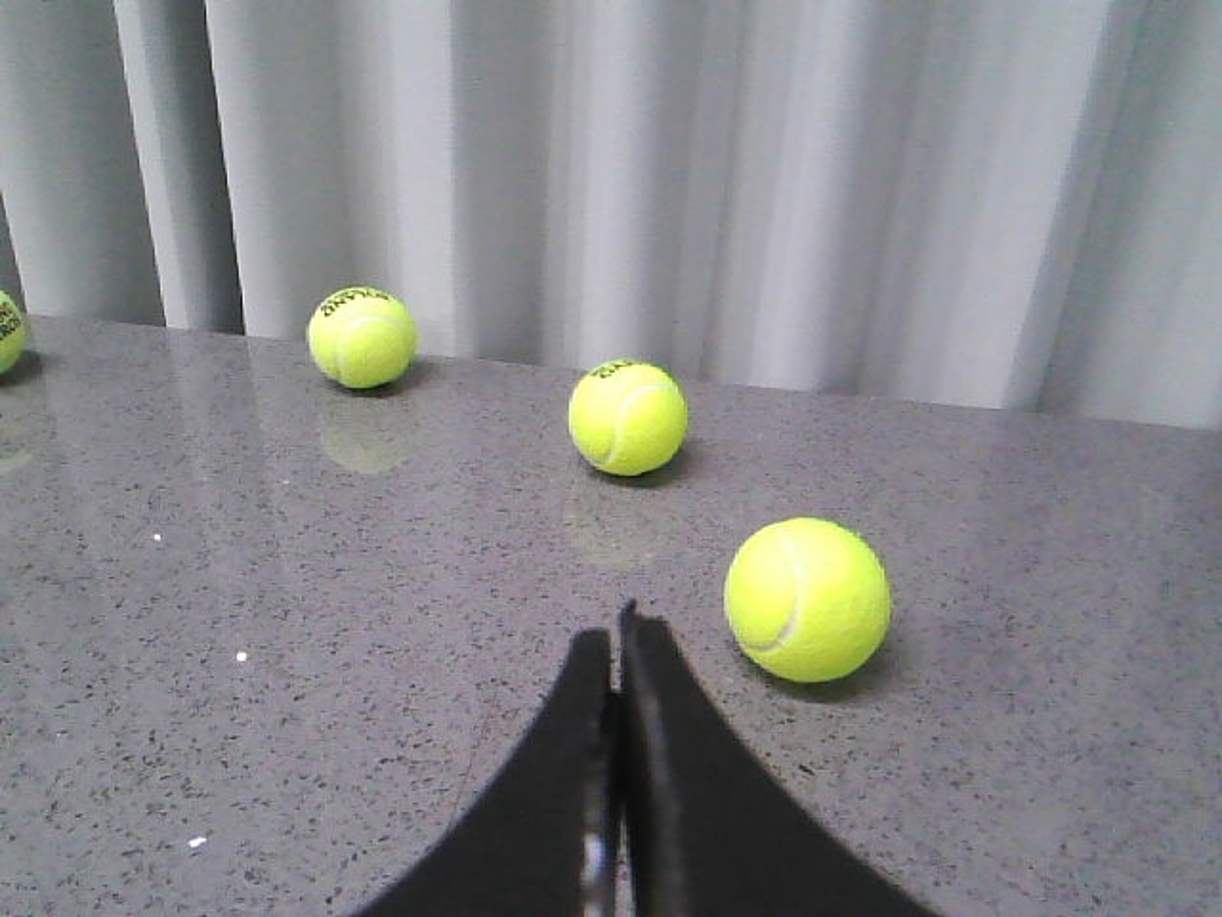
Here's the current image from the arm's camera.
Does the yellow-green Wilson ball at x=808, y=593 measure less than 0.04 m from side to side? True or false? False
